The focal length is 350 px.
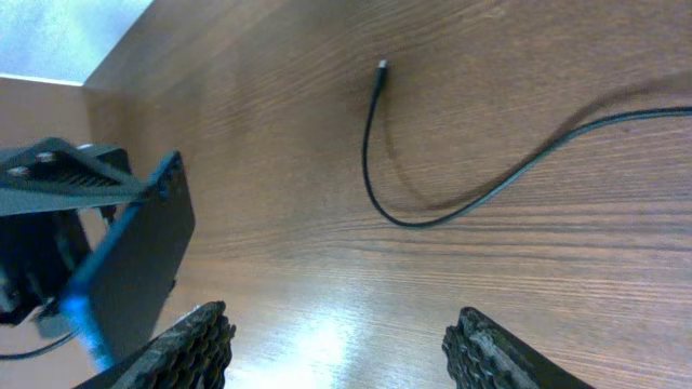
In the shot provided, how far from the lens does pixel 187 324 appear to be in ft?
0.252

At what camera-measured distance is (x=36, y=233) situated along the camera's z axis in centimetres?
22.8

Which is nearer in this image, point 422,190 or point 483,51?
point 483,51

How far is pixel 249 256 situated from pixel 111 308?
292 millimetres

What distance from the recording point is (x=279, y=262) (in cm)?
42.8

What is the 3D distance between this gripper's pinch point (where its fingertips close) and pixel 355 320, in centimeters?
27.7

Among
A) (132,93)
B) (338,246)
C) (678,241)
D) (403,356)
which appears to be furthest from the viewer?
(132,93)

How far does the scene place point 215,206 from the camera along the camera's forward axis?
51.8 centimetres

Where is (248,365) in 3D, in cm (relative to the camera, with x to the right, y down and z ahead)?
(-13.3, 24.2, 48.9)

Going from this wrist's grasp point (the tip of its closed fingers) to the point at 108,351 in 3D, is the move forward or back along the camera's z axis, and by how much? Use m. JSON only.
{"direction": "forward", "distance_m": 0.081}

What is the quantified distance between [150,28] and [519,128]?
65.4cm

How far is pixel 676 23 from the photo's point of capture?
0.189 metres

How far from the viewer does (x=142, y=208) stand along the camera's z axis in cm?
21.7

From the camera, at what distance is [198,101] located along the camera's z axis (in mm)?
530

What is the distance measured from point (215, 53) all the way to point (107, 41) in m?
0.382

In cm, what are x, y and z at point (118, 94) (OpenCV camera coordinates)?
(-48.7, -21.4, 75.5)

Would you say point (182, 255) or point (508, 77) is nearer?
point (508, 77)

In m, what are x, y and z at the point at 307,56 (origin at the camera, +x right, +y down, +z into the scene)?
(-0.038, -0.146, 0.373)

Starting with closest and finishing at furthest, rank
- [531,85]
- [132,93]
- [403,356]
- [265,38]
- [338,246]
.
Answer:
1. [531,85]
2. [403,356]
3. [338,246]
4. [265,38]
5. [132,93]

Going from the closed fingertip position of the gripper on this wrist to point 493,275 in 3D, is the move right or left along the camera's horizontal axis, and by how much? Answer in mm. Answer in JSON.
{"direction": "right", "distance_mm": 113}

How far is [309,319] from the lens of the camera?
400 millimetres

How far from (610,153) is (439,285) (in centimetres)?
15.3

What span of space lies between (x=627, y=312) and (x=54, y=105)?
44.95 inches

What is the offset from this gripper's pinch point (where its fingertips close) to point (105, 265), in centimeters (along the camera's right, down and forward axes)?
(-12.0, 0.2, 8.1)

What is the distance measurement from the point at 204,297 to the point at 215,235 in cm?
11.5

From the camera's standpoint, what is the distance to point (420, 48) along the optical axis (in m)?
0.288
